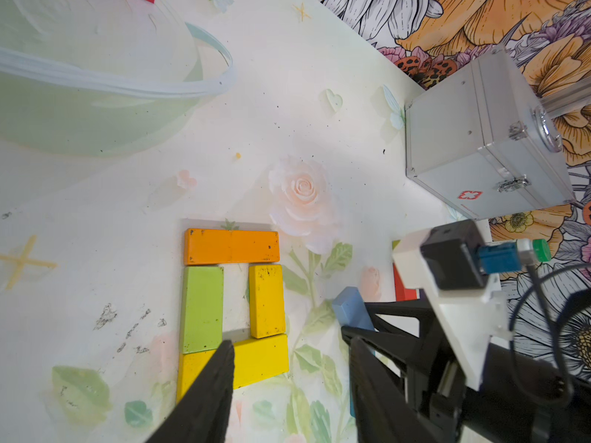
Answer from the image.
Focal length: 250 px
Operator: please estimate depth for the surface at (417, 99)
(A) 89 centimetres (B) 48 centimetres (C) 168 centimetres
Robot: B
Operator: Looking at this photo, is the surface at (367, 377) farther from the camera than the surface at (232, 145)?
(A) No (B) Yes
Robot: A
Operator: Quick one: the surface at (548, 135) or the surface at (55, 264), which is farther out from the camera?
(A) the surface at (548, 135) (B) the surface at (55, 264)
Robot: A
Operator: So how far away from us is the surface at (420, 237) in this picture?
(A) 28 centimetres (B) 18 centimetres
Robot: B
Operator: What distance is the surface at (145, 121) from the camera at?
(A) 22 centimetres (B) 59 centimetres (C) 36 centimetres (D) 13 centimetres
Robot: A
